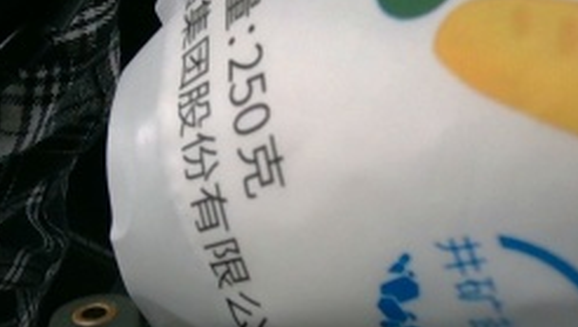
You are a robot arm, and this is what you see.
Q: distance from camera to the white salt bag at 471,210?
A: Somewhere near 5cm.
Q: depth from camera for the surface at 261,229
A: The camera is 6cm from the surface at 261,229.
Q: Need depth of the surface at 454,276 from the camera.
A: It's about 5cm away.
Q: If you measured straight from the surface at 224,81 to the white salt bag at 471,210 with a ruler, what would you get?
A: Best guess: 3cm.
